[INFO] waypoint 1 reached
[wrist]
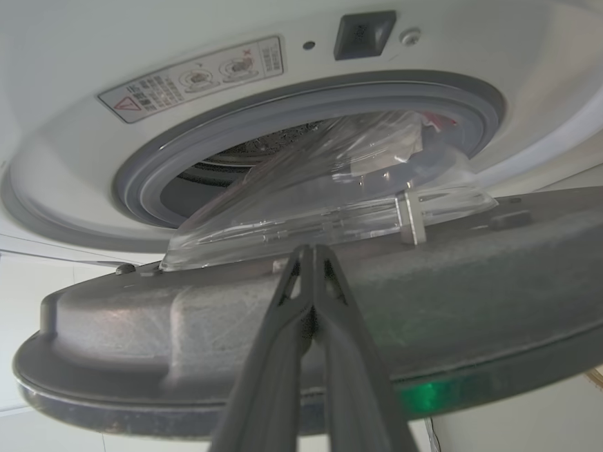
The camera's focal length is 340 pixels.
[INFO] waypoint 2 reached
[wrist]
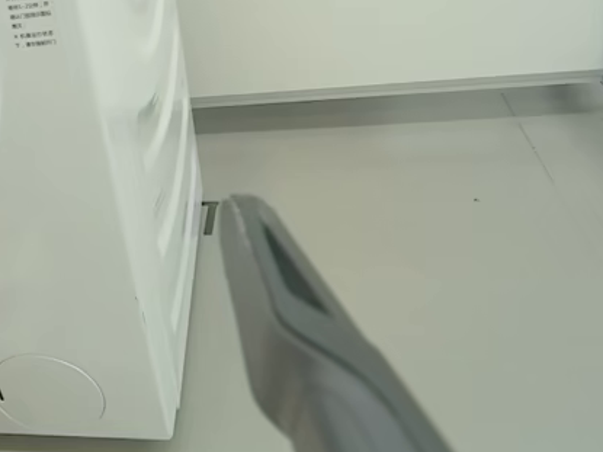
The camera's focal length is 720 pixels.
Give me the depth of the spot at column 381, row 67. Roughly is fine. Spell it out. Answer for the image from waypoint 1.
one hundred sixty-three millimetres
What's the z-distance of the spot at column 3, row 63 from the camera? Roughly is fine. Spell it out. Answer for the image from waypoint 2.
four hundred twenty-five millimetres
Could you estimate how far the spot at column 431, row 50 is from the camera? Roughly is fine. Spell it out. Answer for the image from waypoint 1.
one hundred fifty-four millimetres
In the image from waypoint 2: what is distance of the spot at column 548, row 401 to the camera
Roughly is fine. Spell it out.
seven hundred twenty-four millimetres
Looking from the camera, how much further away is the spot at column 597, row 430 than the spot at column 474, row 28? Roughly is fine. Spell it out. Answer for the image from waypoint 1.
three hundred twenty-six millimetres
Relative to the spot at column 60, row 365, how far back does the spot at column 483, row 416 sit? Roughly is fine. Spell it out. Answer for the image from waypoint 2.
one hundred twenty-eight millimetres
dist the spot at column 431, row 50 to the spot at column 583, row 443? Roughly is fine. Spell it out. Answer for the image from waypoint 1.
six hundred fifty-nine millimetres
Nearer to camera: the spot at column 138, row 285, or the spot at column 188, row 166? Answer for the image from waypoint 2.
the spot at column 138, row 285
